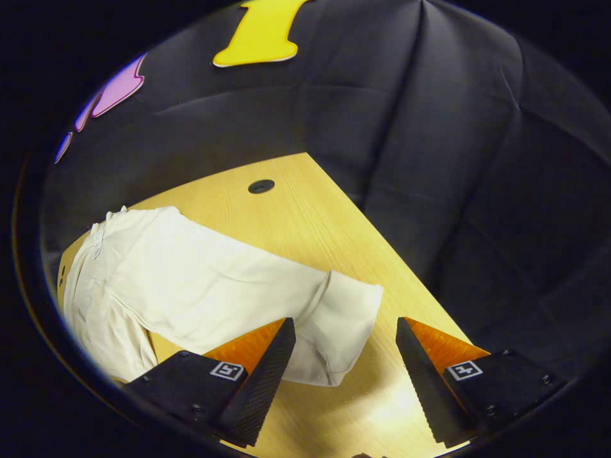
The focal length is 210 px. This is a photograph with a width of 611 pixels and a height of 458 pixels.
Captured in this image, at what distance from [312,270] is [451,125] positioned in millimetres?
457

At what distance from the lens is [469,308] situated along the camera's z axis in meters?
0.415

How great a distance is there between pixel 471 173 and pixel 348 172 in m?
0.328

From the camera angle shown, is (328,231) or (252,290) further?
(328,231)

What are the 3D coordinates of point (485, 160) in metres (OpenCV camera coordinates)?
(0.383, -0.180, 0.289)

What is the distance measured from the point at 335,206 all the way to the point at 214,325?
0.269 m

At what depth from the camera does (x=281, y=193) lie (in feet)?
1.243

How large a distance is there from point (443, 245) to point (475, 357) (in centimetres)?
55.1

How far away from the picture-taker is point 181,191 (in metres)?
0.427

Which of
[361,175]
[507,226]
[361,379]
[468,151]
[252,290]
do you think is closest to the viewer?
[361,379]

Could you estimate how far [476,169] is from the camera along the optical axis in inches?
12.74

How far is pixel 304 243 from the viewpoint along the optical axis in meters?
0.280

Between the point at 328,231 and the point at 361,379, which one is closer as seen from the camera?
the point at 361,379

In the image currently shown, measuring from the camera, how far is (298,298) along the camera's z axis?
0.206 metres

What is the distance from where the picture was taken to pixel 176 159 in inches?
15.32

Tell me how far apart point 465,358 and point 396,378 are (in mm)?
115

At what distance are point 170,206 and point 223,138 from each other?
0.675 feet

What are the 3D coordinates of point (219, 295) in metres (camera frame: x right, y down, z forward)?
(-0.108, 0.089, 0.222)

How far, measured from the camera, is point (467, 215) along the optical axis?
39.4cm

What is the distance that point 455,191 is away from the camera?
1.289 feet

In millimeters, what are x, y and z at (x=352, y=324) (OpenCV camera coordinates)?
(42, 104, 172)

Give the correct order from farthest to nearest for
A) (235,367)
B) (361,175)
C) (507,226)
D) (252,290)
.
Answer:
(361,175), (507,226), (252,290), (235,367)

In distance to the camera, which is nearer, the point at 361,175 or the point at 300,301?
the point at 300,301
